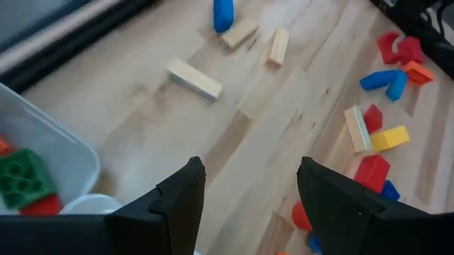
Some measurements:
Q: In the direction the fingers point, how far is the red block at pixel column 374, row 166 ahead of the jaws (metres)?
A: 0.219
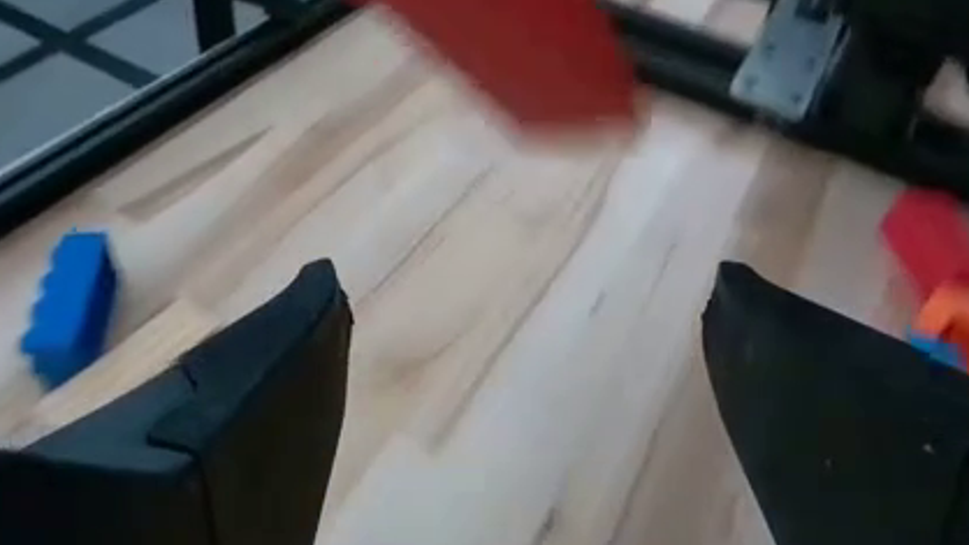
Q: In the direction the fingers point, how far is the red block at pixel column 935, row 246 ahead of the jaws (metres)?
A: 0.259
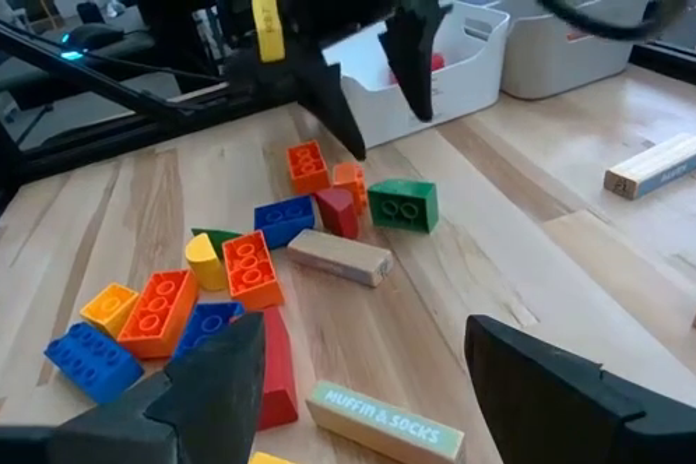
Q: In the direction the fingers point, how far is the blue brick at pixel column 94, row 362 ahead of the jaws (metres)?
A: 0.141
